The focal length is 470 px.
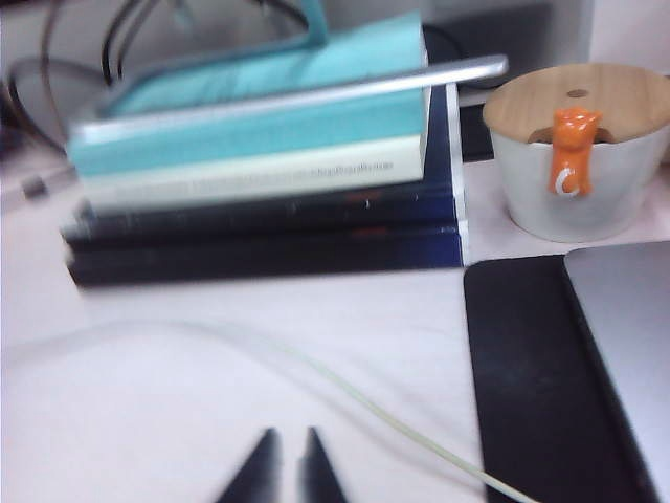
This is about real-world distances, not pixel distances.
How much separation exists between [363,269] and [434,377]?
0.318 feet

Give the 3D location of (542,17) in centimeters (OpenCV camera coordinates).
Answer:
(19.2, -22.2, 45.6)

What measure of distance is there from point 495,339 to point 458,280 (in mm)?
54

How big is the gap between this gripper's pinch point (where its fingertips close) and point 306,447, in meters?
0.146

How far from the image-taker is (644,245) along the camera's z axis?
0.259m

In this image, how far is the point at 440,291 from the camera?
29.5 centimetres

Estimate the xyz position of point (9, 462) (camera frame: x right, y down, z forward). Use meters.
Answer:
(-0.182, 0.117, 0.260)

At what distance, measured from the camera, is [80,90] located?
0.571m

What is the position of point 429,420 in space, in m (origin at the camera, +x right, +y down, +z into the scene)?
(0.042, 0.081, 0.227)

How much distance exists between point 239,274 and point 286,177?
77mm

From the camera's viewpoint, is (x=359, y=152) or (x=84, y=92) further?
(x=84, y=92)

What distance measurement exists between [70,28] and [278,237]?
1.311 ft

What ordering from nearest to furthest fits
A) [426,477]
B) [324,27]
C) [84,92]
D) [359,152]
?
[426,477] → [359,152] → [324,27] → [84,92]

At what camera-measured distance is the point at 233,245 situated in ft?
1.091

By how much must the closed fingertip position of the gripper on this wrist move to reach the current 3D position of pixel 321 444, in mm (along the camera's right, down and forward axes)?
(0, 56, 133)

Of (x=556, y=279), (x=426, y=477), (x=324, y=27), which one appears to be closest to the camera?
(x=426, y=477)

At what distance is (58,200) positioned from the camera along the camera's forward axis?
0.523 m

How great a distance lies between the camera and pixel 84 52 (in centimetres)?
54.0

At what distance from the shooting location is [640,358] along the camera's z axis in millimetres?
207

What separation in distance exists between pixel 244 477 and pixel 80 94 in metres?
0.618

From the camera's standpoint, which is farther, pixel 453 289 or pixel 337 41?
pixel 337 41

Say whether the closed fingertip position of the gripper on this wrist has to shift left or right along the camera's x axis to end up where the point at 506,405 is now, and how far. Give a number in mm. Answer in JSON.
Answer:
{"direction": "right", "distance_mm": 86}

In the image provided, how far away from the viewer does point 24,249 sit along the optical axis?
45.1 cm

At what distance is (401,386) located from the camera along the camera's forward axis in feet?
0.806

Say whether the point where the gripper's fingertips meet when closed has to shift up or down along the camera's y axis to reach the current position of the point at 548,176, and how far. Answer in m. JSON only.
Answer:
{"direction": "up", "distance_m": 0.079}

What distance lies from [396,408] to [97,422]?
6.64 inches

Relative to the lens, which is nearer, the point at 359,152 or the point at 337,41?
the point at 359,152
